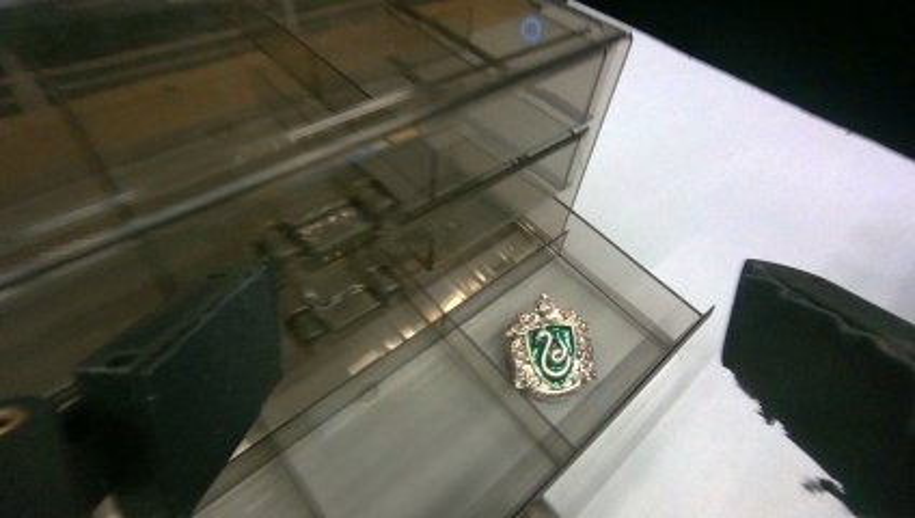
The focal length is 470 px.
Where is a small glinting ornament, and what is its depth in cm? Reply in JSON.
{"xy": [547, 333], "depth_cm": 18.1}
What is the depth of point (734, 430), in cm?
17.7
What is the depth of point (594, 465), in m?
0.165
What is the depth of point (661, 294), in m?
0.185
